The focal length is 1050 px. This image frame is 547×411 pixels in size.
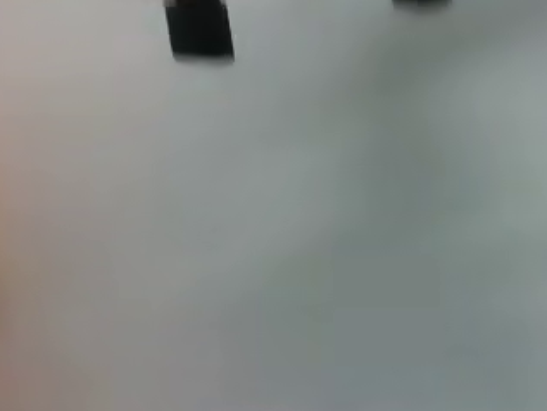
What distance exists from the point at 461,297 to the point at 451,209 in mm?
35

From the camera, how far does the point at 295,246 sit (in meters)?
0.397

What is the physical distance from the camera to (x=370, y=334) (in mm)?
374

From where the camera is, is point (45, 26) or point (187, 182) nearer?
point (187, 182)

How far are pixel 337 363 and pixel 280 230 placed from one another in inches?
2.31

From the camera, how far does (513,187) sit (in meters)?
0.385

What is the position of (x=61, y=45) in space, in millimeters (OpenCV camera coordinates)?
(-93, -70, 469)

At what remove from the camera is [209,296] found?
39.7cm

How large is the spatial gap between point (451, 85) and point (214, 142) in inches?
3.82

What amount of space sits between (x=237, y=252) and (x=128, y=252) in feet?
0.146

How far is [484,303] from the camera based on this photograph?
36.8 cm

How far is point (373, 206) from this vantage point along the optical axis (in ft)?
1.299

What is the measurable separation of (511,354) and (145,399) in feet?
0.435

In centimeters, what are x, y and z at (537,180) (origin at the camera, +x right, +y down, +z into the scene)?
(9.7, -0.9, 38.4)

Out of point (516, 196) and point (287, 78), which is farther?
point (287, 78)

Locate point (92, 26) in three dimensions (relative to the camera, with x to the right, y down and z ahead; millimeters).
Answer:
(-79, -78, 469)

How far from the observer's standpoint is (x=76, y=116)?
1.475ft

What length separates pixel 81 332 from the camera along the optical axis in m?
0.403

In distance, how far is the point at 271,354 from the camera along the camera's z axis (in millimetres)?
380

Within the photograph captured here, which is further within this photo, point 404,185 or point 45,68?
point 45,68

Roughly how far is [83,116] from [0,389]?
119 millimetres
